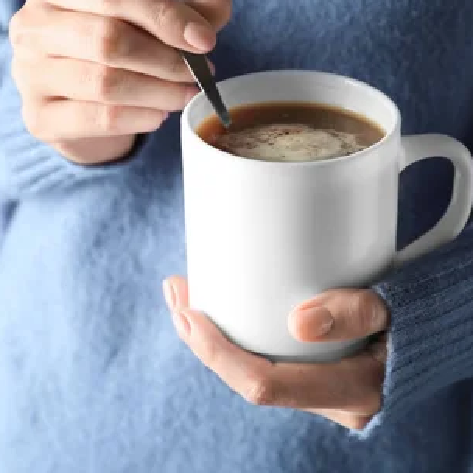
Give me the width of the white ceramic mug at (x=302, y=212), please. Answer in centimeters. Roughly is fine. 12 centimetres.
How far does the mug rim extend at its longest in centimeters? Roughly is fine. 9 centimetres.
